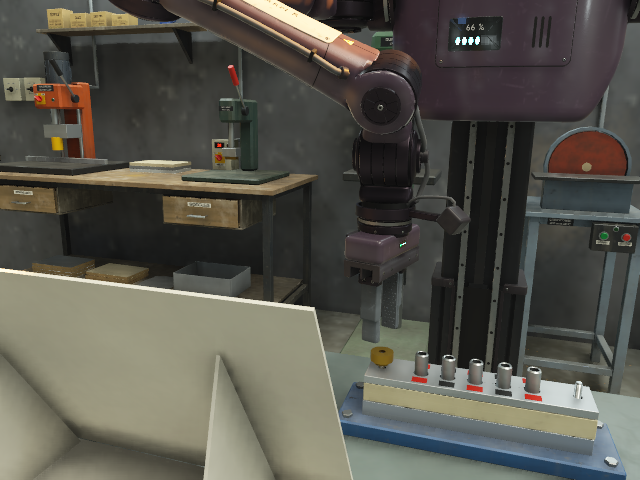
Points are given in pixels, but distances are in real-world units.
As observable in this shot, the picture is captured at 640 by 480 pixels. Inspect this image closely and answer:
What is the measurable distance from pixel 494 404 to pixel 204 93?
2.979 m

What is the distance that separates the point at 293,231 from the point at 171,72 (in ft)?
4.114

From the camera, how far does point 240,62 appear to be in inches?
120.71

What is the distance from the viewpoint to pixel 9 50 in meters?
3.570

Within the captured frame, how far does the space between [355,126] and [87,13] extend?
5.874 ft

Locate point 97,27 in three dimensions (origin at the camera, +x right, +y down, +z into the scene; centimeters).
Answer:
(-132.7, -126.8, 309.3)

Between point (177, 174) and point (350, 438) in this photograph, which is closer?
point (350, 438)

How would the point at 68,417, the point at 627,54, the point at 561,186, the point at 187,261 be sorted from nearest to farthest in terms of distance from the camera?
the point at 68,417 → the point at 561,186 → the point at 627,54 → the point at 187,261

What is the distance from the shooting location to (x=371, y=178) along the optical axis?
0.583 metres

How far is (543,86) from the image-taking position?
646mm

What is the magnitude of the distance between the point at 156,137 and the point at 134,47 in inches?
22.42

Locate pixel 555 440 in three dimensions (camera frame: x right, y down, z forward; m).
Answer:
(0.264, 0.225, 0.581)

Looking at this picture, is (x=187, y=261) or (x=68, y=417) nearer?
(x=68, y=417)

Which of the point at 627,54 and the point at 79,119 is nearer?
the point at 627,54

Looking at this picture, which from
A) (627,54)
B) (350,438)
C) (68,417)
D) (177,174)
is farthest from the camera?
(177,174)

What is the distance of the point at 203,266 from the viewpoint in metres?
3.117

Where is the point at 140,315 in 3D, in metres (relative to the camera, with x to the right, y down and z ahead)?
(-0.133, 0.056, 0.383)

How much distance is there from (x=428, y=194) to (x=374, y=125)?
2.470 m

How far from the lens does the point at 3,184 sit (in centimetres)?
299.5

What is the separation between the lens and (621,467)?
1.821ft

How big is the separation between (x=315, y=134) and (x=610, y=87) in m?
1.548

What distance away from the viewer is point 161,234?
11.583ft

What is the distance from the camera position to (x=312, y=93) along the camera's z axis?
300.7 cm
